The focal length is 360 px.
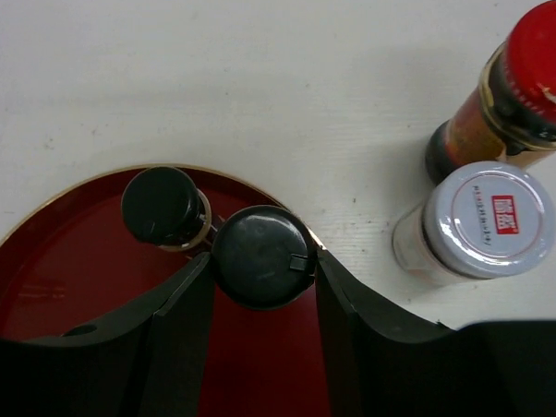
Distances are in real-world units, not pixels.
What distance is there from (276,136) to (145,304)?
0.237 m

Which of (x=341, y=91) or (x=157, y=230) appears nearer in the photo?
(x=157, y=230)

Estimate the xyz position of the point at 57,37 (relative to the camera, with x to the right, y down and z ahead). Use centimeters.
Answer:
(-21.5, -16.7, 35.2)

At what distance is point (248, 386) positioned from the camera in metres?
0.256

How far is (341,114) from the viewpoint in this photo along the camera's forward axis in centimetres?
31.0

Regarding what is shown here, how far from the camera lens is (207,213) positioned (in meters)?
0.210

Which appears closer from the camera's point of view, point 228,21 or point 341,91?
point 341,91

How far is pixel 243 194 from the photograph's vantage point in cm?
28.0

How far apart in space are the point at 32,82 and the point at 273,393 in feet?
1.147

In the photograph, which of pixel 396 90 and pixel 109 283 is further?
pixel 396 90

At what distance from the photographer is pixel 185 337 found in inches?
3.88

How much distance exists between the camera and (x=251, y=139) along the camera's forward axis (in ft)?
1.014

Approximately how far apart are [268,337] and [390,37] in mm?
278

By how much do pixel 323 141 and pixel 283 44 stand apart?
4.07 inches

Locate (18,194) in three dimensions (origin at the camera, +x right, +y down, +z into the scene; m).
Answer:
(-0.225, -0.012, 0.311)

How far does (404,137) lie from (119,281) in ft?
0.846

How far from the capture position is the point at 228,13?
1.133 feet

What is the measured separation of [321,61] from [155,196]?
213 millimetres

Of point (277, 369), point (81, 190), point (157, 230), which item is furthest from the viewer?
point (81, 190)

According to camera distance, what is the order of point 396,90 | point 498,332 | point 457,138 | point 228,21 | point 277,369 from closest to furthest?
1. point 498,332
2. point 457,138
3. point 277,369
4. point 396,90
5. point 228,21

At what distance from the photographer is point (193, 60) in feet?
1.095

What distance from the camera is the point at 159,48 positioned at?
340 mm

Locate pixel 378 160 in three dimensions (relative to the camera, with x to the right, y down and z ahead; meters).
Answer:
(0.082, -0.039, 0.297)
